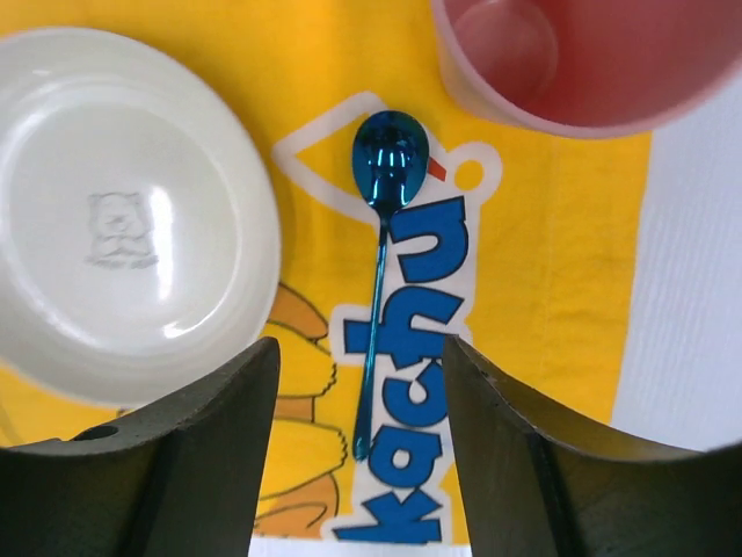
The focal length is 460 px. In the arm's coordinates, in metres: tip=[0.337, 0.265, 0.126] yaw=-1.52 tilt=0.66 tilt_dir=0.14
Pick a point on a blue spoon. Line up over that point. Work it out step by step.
Blue spoon: at (390, 144)
Spot straight below the gripper: (375, 276)
Error right in the picture ≈ 0.007 m
Error up in the picture ≈ 0.070 m
Picture right, in the arm's axes = (cos(yaw), sin(yaw)) = (cos(-1.52), sin(-1.52)) = (0.051, -0.999)
Picture up, in the arm's axes = (-sin(yaw), cos(yaw)) = (0.999, 0.051)
Move = error right × picture right + error up × picture up = 0.007 × (0.051, -0.999) + 0.070 × (0.999, 0.051) = (0.070, -0.003) m
Target = tip + move = (0.337, 0.265) + (0.070, -0.003) = (0.407, 0.262) m
Distance to move = √(0.070² + (-0.003)²) = 0.070 m
Lined up already (within 0.02 m)? 0.070 ≥ 0.02, so no
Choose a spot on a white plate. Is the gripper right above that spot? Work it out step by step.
White plate: at (140, 234)
Spot straight below the gripper: (375, 276)
Error right in the picture ≈ -0.134 m
Error up in the picture ≈ 0.021 m
Picture right, in the arm's axes = (cos(yaw), sin(yaw)) = (cos(-1.52), sin(-1.52)) = (0.051, -0.999)
Picture up, in the arm's axes = (-sin(yaw), cos(yaw)) = (0.999, 0.051)
Move = error right × picture right + error up × picture up = -0.134 × (0.051, -0.999) + 0.021 × (0.999, 0.051) = (0.014, 0.135) m
Target = tip + move = (0.337, 0.265) + (0.014, 0.135) = (0.351, 0.400) m
Distance to move = √(0.014² + 0.135²) = 0.136 m
Lined up (within 0.02 m)? 0.136 ≥ 0.02, so no
